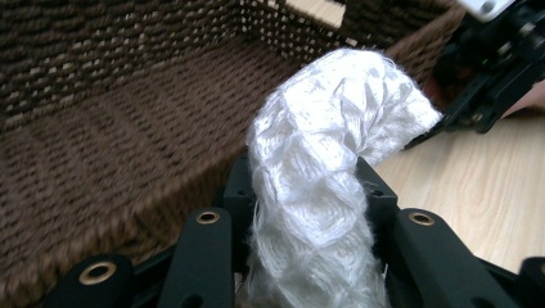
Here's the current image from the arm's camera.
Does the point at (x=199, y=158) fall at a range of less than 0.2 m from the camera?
No
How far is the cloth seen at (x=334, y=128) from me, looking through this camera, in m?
About 0.074 m
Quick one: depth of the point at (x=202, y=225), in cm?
About 6.7 cm
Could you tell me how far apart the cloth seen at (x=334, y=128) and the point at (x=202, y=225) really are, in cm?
About 4.2 cm
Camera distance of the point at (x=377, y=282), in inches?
About 2.7 in
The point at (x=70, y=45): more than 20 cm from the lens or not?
Yes
